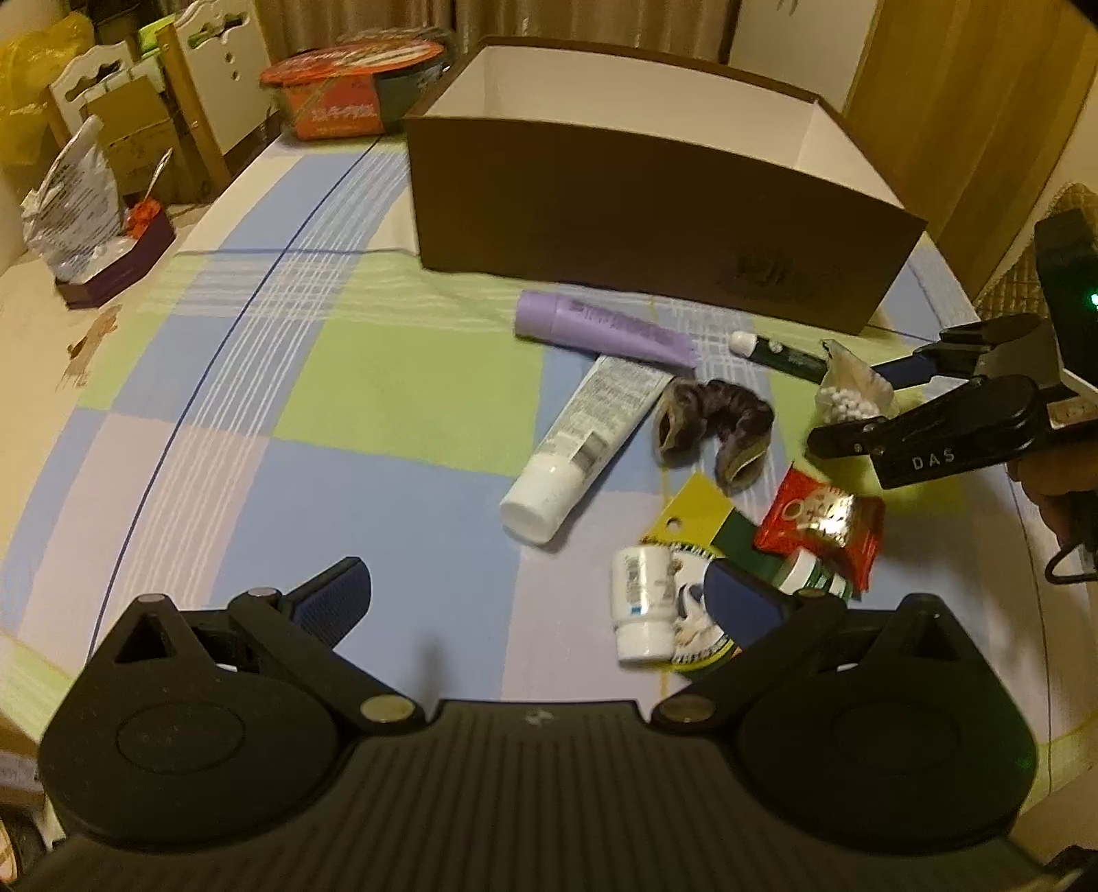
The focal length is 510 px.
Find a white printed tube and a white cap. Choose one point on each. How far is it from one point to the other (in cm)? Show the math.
White printed tube: pixel (611, 401), depth ≈ 26.7 cm
White cap: pixel (550, 484), depth ≈ 22.3 cm
Gap in the image plane ≈ 5.2 cm
Depth gap = 26.7 - 22.3 = 4.4 cm
Distance = √(gap in the image plane² + depth gap²) = √(5.2² + 4.4²) = 6.8 cm
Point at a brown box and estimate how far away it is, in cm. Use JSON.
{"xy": [619, 169], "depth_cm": 26.3}
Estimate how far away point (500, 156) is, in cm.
26.4
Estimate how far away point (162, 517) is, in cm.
22.5
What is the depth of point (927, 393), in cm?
31.0
